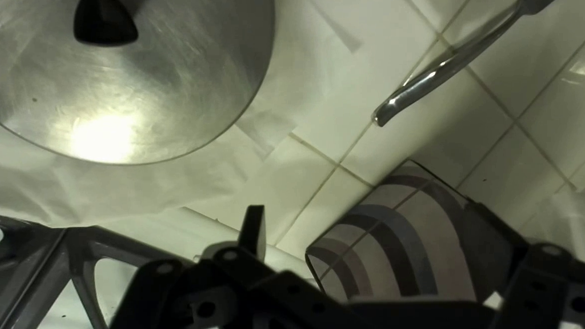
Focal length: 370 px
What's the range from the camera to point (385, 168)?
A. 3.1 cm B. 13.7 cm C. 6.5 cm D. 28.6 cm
D
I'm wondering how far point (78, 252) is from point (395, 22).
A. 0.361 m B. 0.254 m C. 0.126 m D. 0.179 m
B
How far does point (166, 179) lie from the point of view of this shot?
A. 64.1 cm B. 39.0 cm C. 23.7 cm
C
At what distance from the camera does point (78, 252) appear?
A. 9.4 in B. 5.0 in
A
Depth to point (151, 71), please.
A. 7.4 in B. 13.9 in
A
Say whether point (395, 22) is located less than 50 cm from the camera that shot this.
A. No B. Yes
B
